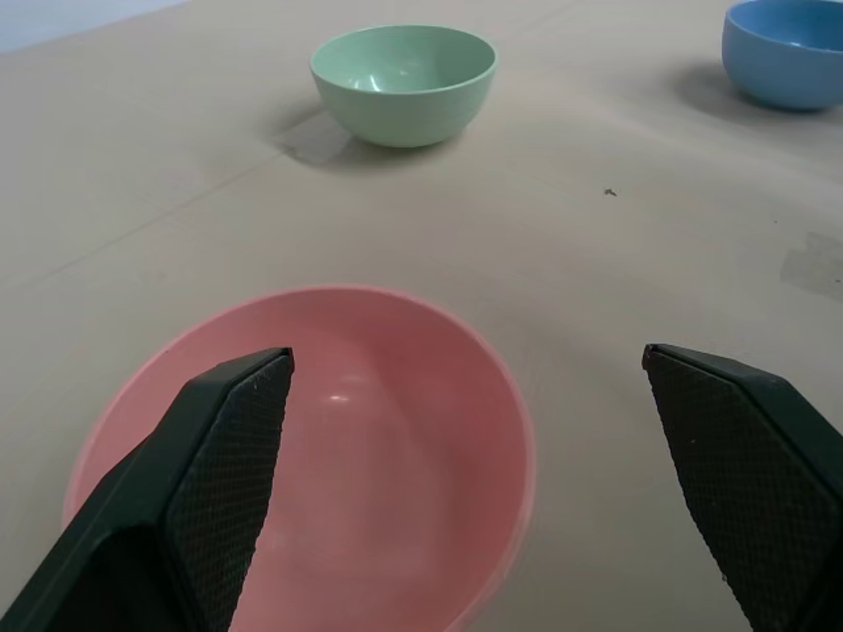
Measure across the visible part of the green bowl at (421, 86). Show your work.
Actual span ≈ 11.1 cm
Opposite edges: (316, 86), (489, 86)
Span in pixels = 489 - 316 = 173 px
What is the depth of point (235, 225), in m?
0.31
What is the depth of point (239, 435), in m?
0.07
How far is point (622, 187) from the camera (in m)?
0.33
